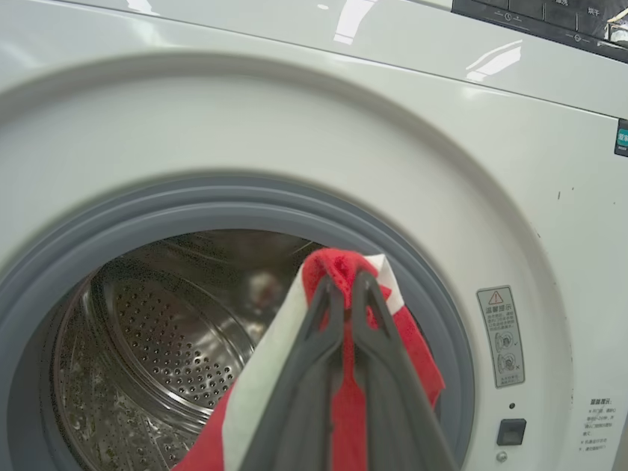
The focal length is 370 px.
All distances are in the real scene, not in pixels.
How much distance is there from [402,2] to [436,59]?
1.65 inches

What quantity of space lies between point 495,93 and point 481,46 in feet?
0.11

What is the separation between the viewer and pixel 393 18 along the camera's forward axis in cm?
23.3

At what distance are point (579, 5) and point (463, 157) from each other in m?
0.15

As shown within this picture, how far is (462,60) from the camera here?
0.786ft

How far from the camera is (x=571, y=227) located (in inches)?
10.10

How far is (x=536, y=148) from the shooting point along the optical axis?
0.25 metres

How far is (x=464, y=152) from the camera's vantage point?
0.25 metres

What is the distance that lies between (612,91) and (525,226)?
0.13 meters

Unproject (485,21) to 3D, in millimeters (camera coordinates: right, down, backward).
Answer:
(118, -150, -238)

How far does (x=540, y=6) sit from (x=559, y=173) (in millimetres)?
122

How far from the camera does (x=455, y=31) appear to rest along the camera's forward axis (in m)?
0.24

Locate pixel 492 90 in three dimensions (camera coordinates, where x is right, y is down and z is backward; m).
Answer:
(0.126, -0.103, -0.243)

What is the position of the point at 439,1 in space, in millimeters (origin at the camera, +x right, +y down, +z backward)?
(84, -158, -234)

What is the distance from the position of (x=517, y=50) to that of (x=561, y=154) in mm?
83

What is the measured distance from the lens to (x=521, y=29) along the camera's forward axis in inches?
9.46

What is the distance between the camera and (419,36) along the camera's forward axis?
236 mm

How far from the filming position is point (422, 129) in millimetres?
245
